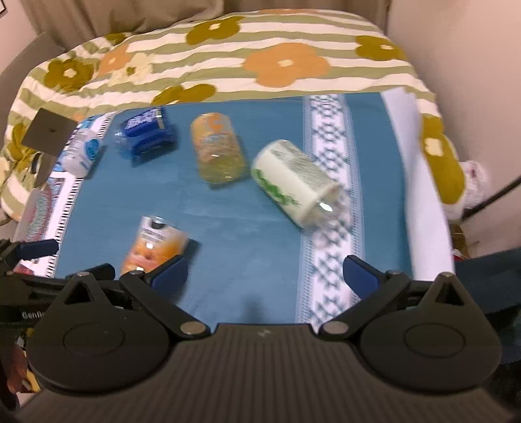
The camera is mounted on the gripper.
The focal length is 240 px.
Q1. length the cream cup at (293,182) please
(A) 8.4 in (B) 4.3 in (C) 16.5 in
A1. B

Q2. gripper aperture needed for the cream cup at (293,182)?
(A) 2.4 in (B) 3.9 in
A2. A

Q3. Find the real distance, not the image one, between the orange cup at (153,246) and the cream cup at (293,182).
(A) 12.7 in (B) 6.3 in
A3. B

